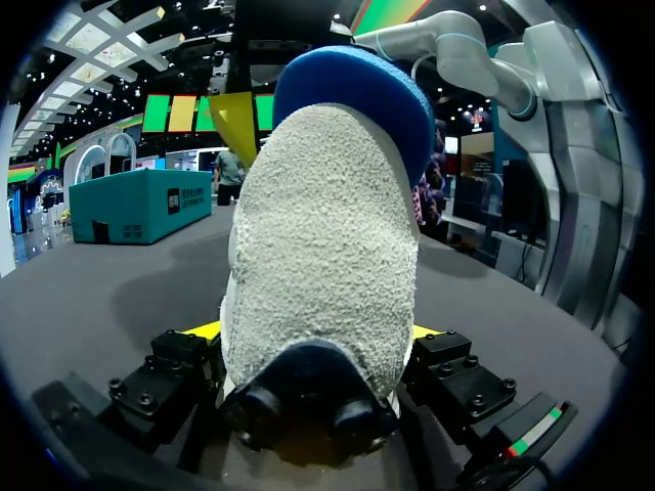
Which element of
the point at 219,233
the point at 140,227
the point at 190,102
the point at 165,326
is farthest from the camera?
the point at 190,102

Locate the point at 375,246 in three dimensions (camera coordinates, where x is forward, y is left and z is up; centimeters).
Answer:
(6.1, -1.6, -0.1)

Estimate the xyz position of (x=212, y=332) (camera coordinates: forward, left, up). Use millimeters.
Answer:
(88, 50, -42)

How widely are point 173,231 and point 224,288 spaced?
312mm

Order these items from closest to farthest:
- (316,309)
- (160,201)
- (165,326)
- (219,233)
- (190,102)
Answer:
(316,309) → (165,326) → (160,201) → (219,233) → (190,102)

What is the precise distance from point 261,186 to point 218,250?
11.66 inches

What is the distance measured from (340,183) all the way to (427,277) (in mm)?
250

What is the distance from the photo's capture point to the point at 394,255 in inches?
2.43

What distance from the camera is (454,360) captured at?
62 millimetres

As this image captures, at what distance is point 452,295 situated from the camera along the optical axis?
0.691 ft

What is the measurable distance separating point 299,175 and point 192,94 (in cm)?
652.7

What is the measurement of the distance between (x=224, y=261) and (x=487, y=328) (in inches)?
12.63

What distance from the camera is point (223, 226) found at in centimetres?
49.4

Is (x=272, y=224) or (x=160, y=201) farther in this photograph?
(x=160, y=201)

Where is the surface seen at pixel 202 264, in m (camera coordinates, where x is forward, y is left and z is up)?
(0.262, 0.157, -0.028)

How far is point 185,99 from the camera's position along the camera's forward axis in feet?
13.023

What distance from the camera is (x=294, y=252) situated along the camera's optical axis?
0.060m

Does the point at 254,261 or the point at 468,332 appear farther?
the point at 468,332

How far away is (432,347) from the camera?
2.61 inches

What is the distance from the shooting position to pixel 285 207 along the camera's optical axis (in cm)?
6.2

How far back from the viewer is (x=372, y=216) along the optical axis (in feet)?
0.203

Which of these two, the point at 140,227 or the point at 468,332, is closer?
the point at 468,332

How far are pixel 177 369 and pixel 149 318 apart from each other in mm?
130
